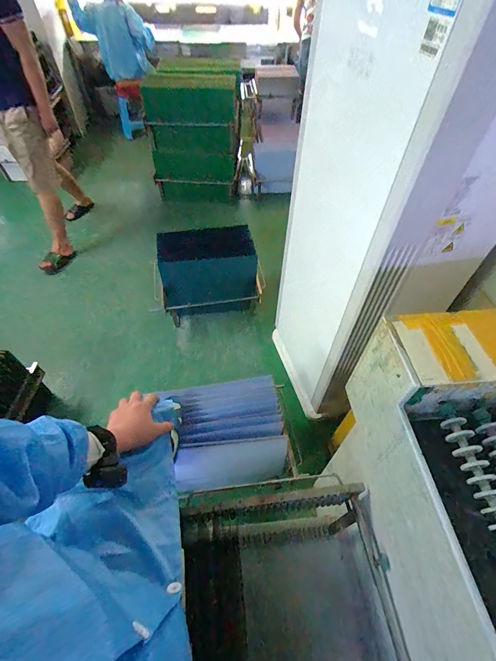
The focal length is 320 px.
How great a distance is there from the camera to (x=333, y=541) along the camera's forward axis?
32.25 inches

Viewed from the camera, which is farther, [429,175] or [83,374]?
[83,374]

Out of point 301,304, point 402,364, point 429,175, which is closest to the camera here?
point 402,364

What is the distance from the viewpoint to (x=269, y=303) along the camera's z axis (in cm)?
187.7

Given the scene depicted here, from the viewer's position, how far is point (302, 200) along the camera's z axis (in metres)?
1.218

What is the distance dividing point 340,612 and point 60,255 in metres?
2.568

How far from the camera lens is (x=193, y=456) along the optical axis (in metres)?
1.169

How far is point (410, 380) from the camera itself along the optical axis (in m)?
0.499

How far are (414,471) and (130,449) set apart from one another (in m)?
0.498

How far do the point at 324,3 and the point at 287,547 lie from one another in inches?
53.69

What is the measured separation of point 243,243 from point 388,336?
4.353ft

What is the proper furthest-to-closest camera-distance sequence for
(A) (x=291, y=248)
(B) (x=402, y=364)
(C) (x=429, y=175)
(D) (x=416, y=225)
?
(A) (x=291, y=248) → (D) (x=416, y=225) → (C) (x=429, y=175) → (B) (x=402, y=364)

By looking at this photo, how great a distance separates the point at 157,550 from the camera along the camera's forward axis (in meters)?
0.506

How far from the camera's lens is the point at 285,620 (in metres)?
0.750

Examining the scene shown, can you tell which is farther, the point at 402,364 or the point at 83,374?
the point at 83,374

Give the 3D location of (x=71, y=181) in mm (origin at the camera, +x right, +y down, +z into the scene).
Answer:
(-1284, -1082, 2324)

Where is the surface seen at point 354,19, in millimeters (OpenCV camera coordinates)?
(229, -668, 686)

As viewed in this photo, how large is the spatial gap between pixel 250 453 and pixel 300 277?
0.848 m

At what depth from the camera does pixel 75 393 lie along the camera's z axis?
1.663m

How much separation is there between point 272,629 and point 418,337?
752mm

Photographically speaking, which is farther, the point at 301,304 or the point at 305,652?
the point at 301,304

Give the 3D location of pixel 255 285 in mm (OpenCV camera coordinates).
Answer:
(46, -265, 1868)

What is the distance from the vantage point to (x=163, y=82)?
209.6cm
